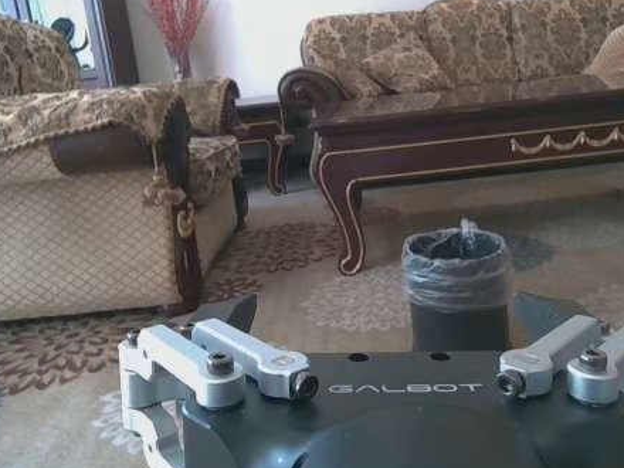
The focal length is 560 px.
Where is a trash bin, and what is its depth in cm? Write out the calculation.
Position in the image: (455, 267)
Edges: (404, 285), (508, 285)
Apparent size = 508 - 404 = 104 px
Physical size: about 21.5 cm
Depth = focal length * physical size / apparent size = 560 * 21.5 / 104 = 115.8 cm
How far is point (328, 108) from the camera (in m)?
2.350
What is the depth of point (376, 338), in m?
1.392
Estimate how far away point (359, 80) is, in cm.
301.7
